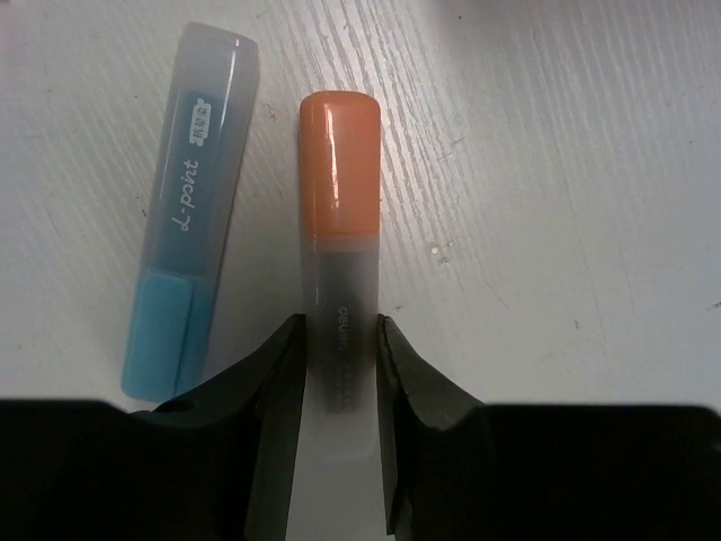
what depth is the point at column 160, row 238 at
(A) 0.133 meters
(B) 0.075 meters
A
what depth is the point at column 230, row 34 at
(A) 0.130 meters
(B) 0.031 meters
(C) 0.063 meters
A
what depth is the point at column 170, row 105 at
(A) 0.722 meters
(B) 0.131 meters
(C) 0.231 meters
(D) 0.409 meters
B
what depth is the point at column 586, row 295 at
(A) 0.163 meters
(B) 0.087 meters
A
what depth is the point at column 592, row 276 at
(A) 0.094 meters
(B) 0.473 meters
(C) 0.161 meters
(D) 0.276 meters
C
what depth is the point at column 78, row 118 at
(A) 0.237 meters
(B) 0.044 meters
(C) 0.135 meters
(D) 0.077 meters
C
